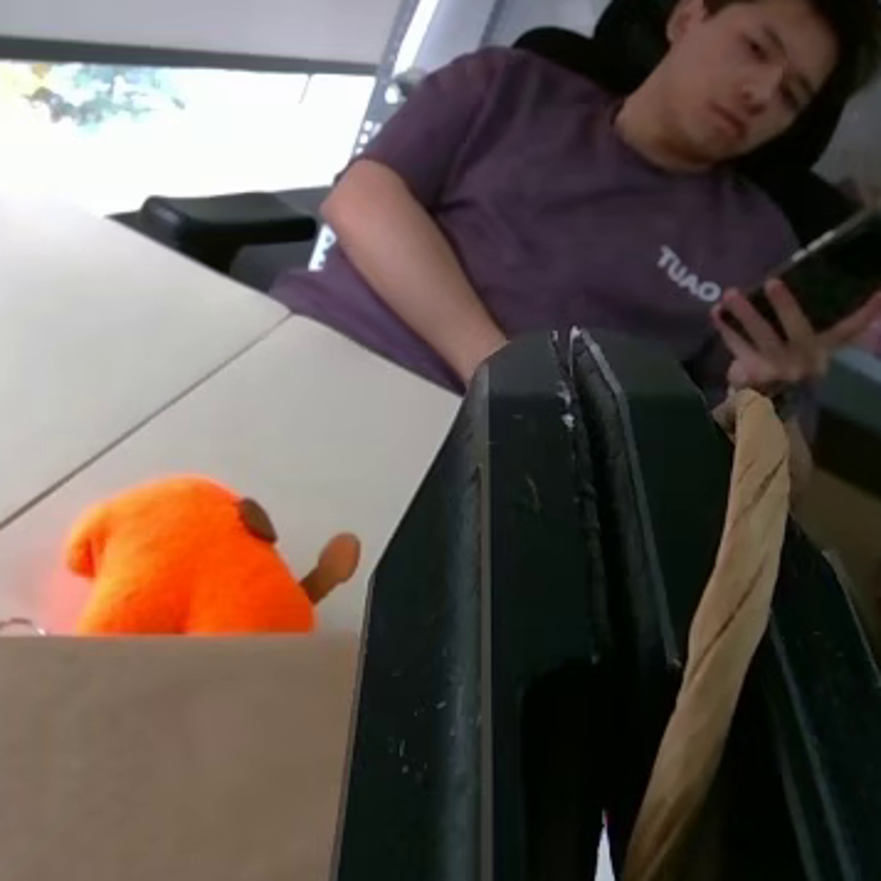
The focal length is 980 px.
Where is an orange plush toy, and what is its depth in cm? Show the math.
Position in the image: (178, 554)
Opposite edges: (67, 555), (359, 555)
Size in the image = 359 - 67 = 292 px
Actual size ~ 10.4 cm
Distance = focal length * actual size / size in the image = 980 * 10.4 / 292 = 34.9 cm
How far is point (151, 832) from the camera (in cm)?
23.3
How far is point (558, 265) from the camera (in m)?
1.007
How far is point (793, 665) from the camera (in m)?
0.058
